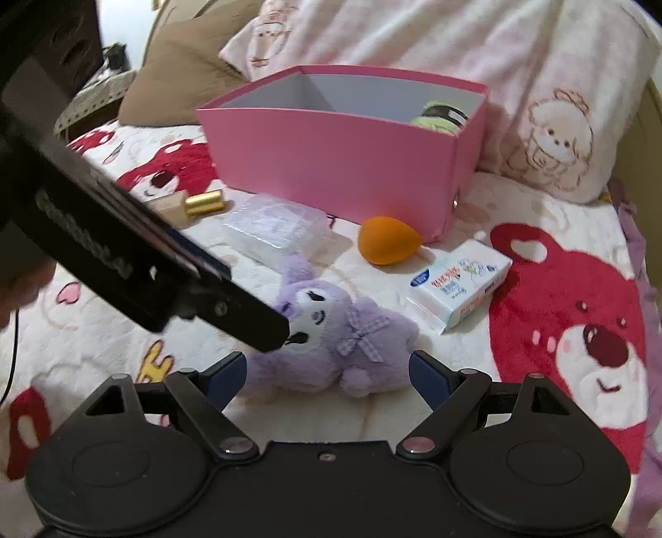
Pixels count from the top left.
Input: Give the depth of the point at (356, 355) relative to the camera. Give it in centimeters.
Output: 16.8 cm
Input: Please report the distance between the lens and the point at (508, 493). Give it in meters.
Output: 0.037 m
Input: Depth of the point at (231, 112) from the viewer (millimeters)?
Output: 262 mm
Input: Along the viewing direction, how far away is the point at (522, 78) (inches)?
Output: 10.0 in
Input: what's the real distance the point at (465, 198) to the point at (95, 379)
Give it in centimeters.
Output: 39.4 cm
